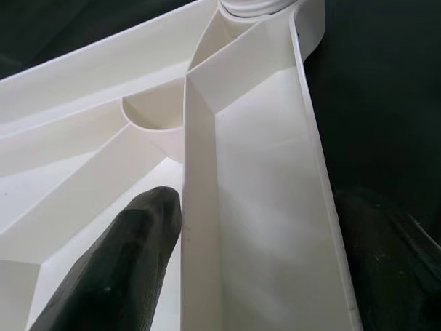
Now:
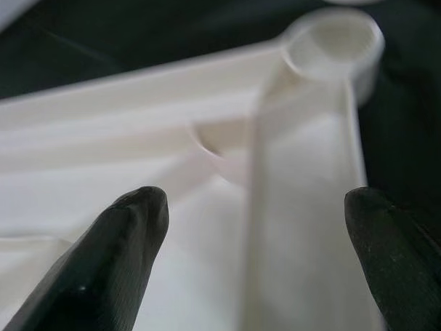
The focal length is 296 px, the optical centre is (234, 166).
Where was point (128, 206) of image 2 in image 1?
on the gripper
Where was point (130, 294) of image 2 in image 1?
on the gripper
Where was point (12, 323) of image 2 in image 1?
on the gripper
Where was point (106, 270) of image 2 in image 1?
on the gripper
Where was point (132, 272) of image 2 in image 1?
on the gripper
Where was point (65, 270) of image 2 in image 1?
on the gripper
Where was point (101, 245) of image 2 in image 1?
on the gripper
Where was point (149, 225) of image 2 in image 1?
on the gripper
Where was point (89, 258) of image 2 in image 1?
on the gripper
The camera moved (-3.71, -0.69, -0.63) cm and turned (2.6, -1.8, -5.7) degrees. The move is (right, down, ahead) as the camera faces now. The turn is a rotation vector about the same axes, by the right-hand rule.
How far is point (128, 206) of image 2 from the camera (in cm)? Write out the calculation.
Same point in image 1: it moves with the camera, so can't triangulate
Estimated depth ≈ 7.7 cm
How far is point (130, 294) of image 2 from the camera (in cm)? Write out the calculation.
Same point in image 1: it moves with the camera, so can't triangulate
Estimated depth ≈ 7.1 cm
